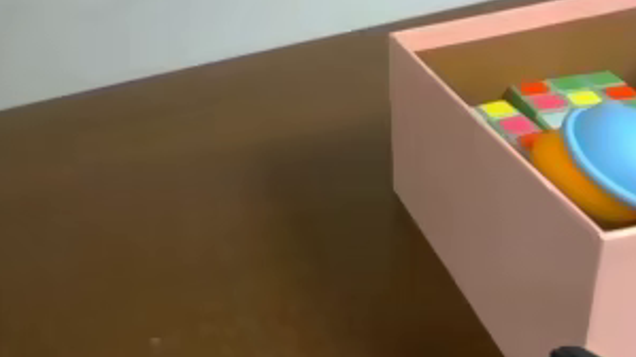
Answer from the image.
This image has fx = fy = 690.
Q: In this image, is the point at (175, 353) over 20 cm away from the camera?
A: yes
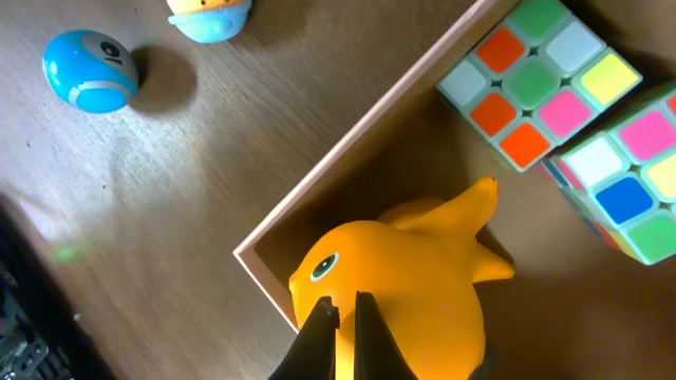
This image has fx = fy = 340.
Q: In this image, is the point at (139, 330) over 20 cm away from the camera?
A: yes
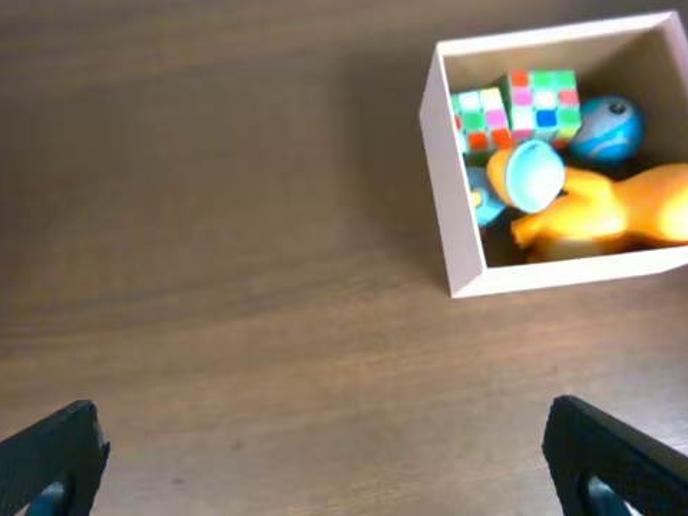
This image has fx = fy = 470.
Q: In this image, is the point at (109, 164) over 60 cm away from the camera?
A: no
